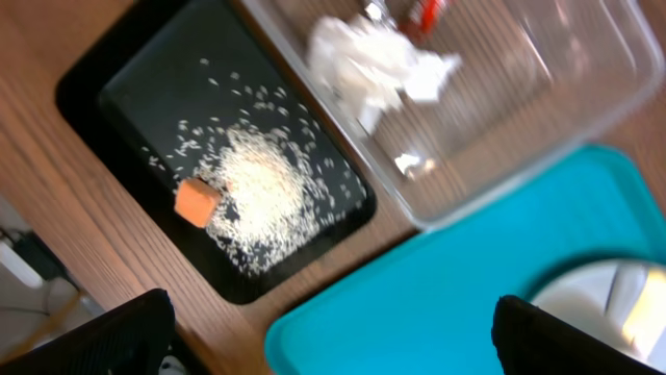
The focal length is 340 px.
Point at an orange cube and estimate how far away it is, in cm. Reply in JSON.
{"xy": [198, 197], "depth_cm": 32.8}
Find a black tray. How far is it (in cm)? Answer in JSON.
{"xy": [137, 88], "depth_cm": 32.9}
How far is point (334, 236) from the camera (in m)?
0.341
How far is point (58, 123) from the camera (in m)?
0.347
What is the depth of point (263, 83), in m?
0.318
